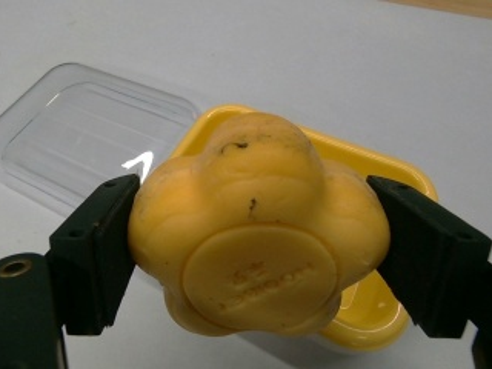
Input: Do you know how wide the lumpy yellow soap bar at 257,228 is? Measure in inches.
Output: 2.2 inches
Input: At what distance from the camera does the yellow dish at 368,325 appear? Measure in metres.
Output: 0.132 metres
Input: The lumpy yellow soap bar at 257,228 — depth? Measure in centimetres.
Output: 6.7 centimetres
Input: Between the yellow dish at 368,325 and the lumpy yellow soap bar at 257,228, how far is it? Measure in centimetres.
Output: 9.5 centimetres
